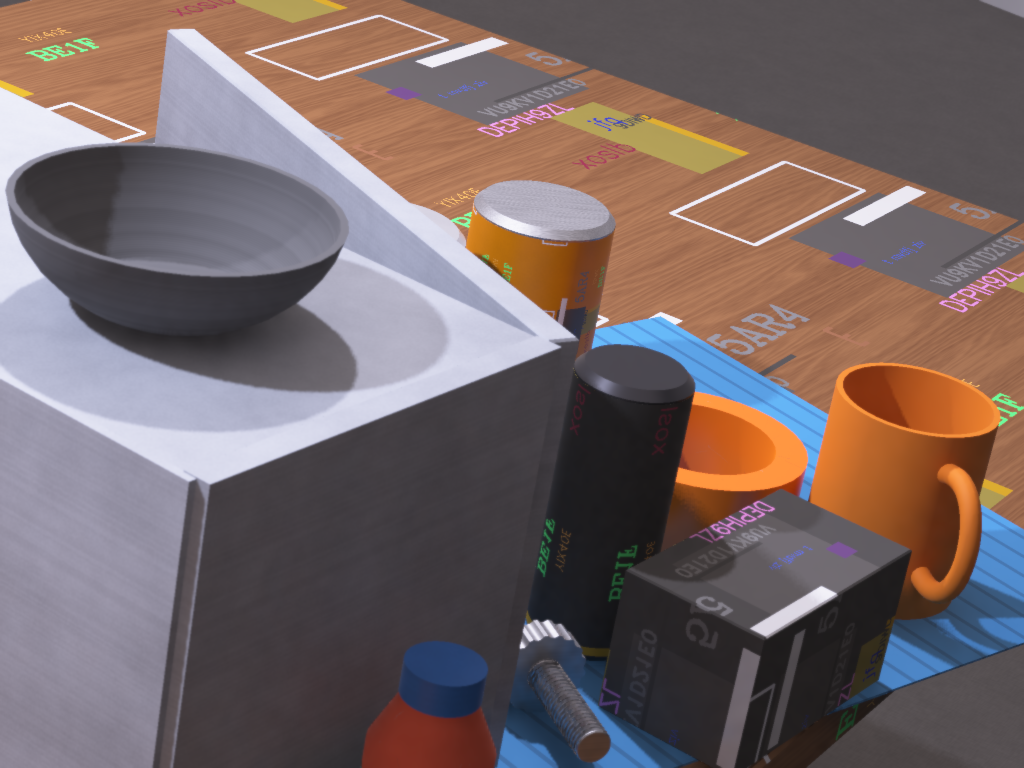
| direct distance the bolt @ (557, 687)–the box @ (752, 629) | 9 cm |
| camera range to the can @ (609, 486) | 114 cm |
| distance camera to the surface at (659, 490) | 115 cm |
